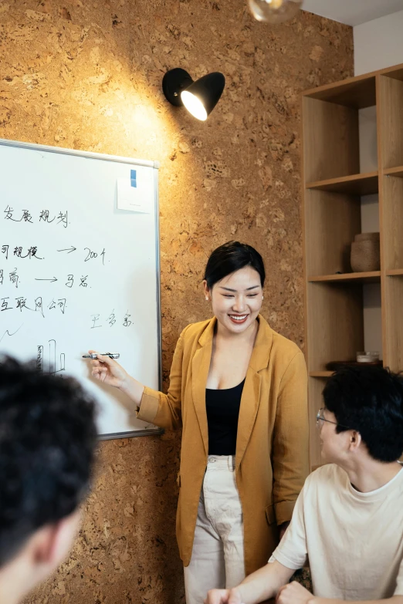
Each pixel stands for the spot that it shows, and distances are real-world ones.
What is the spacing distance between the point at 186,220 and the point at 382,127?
0.97 metres

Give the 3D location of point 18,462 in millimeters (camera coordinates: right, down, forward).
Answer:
(-167, 147, 601)

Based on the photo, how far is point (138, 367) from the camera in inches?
96.7

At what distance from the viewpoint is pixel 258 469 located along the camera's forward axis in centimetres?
208

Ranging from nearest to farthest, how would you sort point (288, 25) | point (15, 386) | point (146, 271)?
point (15, 386), point (146, 271), point (288, 25)

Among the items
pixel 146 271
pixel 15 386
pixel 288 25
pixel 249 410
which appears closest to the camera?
pixel 15 386

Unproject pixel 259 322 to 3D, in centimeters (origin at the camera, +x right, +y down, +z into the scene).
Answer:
(20, 7, 228)

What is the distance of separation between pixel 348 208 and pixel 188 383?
1.53 m

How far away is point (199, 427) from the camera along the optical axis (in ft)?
7.06

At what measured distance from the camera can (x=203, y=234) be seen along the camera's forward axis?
2713 millimetres

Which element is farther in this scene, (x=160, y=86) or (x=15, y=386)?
(x=160, y=86)

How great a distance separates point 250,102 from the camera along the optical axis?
114 inches

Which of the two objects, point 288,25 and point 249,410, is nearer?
point 249,410

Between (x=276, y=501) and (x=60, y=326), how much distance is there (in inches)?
36.4

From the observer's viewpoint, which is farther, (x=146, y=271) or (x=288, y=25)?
(x=288, y=25)

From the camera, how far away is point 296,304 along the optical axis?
3.08 metres

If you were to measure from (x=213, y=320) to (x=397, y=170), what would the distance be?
3.60 ft

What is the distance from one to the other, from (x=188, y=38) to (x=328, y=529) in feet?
6.49

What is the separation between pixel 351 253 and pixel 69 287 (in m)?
1.42

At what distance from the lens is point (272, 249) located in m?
2.99

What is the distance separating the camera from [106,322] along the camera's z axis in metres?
2.36

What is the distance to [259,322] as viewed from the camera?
2279 millimetres

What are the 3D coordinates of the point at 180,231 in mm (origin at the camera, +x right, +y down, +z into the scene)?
(-85, -285, 2631)
